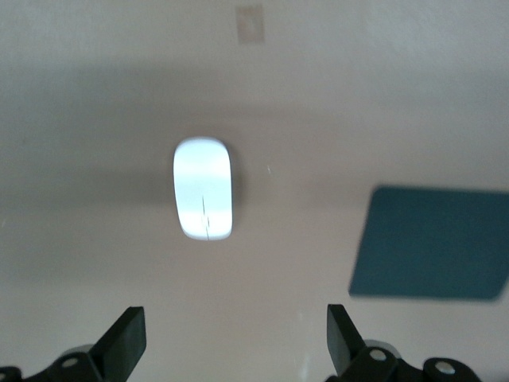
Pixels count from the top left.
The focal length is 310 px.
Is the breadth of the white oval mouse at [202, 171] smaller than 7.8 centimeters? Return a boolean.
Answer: True
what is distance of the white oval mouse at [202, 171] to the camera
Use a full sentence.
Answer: Relative to the camera, the white oval mouse at [202, 171] sits at a depth of 31.8 centimeters.
